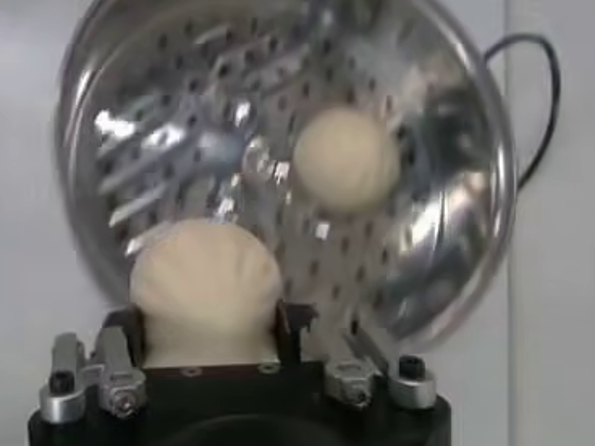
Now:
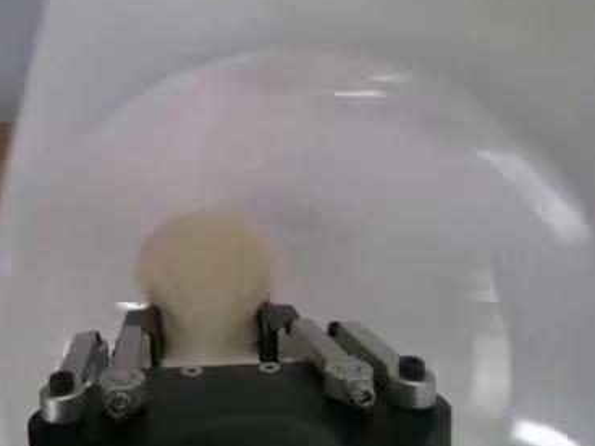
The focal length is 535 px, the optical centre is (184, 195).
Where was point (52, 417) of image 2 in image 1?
on the gripper
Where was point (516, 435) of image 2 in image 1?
out of view
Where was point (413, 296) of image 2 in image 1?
out of view
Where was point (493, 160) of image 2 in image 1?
out of view
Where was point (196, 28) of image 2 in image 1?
out of view
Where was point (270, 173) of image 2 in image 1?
out of view
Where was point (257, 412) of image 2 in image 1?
on the gripper
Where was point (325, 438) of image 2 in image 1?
on the gripper
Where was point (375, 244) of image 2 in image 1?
out of view
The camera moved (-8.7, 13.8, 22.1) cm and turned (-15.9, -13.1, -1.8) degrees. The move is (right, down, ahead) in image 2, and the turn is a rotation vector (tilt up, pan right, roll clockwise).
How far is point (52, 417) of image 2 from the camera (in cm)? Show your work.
In image 1: it moves with the camera, so can't triangulate
Depth by eye ≈ 14.2 cm
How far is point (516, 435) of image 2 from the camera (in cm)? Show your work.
In image 1: out of view, so can't triangulate
Depth by eye ≈ 28.1 cm
